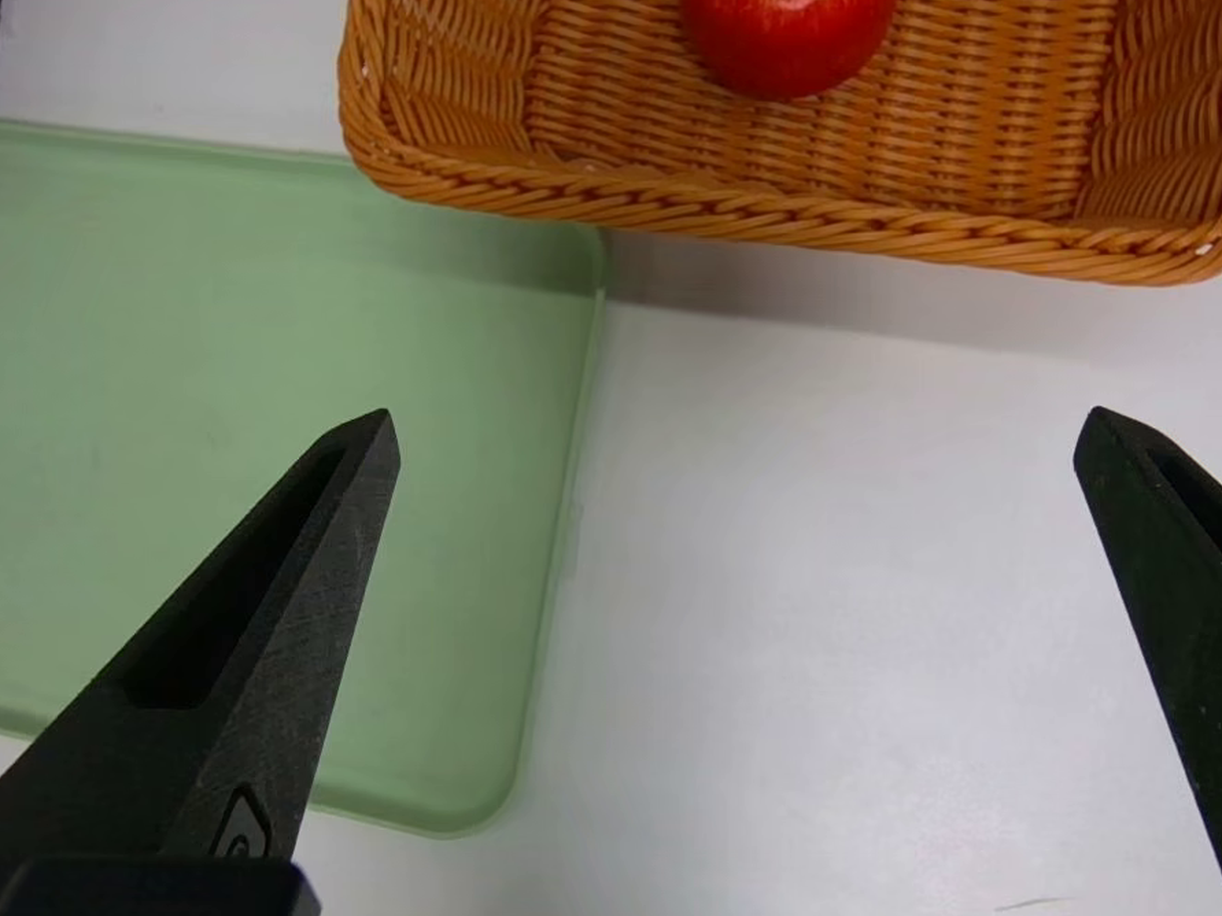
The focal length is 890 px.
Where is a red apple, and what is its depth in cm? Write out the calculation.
Location: (789, 23)
Endpoints: (687, 39), (882, 39)
Apparent size = 882 - 687 = 195 px
True size ≈ 6.6 cm
Depth = focal length * true size / apparent size = 890 * 6.6 / 195 = 30.1 cm
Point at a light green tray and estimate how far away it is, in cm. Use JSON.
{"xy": [115, 390], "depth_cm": 39.6}
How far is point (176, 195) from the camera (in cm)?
39.7
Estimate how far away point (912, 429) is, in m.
0.35
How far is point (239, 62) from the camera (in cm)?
39.8
